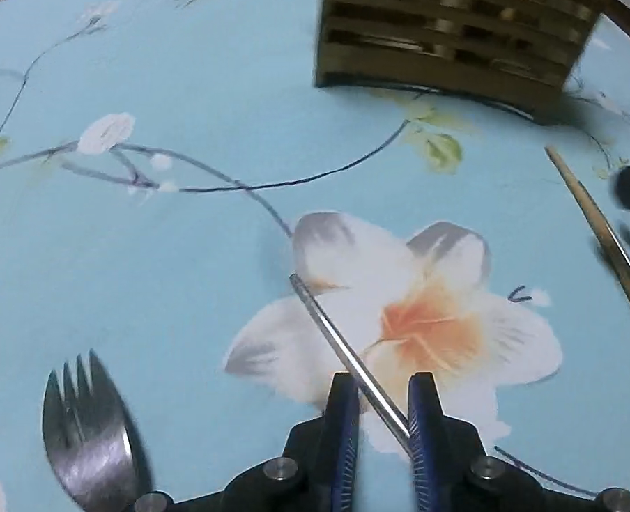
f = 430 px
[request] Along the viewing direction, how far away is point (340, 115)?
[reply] About 23.2 centimetres.
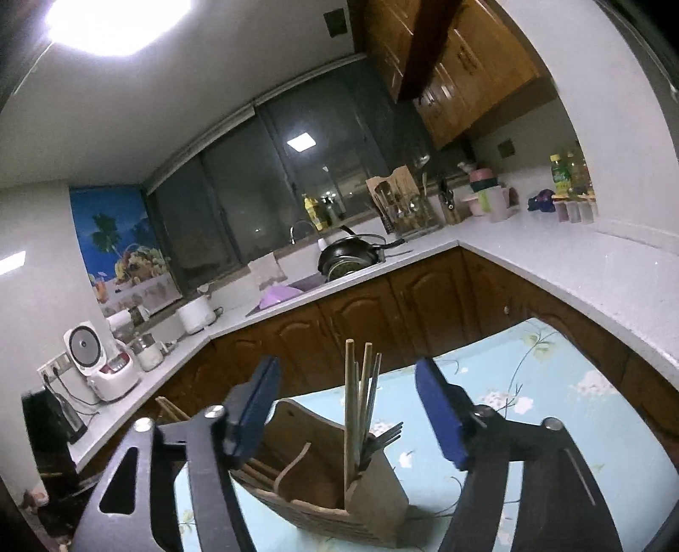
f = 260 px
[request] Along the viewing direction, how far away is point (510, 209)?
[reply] About 109.7 centimetres.
